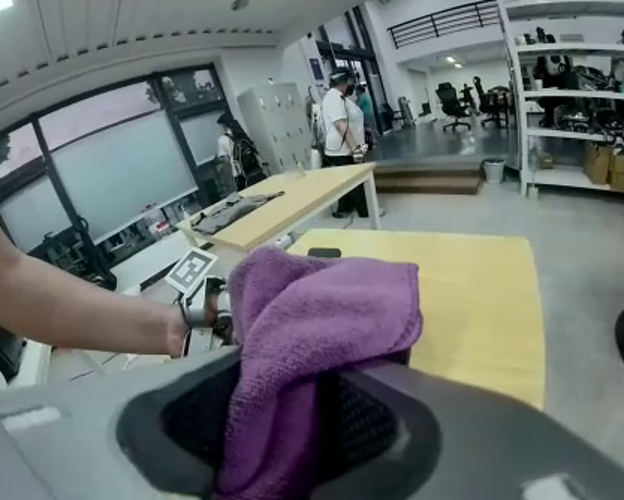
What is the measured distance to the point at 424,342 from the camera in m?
0.319

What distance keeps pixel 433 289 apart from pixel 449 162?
299.0 cm

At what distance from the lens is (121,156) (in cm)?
213.8

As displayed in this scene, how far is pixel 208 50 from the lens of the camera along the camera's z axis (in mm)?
2334

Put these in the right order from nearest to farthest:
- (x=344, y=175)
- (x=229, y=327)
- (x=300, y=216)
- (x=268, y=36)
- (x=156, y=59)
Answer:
(x=229, y=327)
(x=300, y=216)
(x=344, y=175)
(x=156, y=59)
(x=268, y=36)

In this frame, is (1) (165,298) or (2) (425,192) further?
(2) (425,192)

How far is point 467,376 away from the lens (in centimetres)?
25.1

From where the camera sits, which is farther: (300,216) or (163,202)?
(163,202)

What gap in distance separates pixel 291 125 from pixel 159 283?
287.5 cm

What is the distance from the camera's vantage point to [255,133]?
300.1 centimetres

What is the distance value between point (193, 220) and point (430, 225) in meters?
2.001

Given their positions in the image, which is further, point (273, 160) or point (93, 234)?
point (273, 160)

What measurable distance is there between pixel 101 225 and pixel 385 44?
848.8cm

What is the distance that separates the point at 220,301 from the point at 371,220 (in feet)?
4.433

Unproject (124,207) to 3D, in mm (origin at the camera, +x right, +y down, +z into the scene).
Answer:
(-2368, -539, 2278)

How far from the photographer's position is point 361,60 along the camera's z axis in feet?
17.111

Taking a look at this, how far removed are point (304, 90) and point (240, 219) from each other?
3.943 meters

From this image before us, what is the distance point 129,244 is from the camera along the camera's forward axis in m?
2.401

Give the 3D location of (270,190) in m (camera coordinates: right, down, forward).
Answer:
(-0.260, -0.375, 1.381)

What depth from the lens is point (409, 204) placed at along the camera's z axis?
2528mm

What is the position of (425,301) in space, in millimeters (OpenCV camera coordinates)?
(202, 91, 383)

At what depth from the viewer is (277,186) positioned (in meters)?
1.427

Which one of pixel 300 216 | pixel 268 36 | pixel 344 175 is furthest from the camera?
pixel 268 36
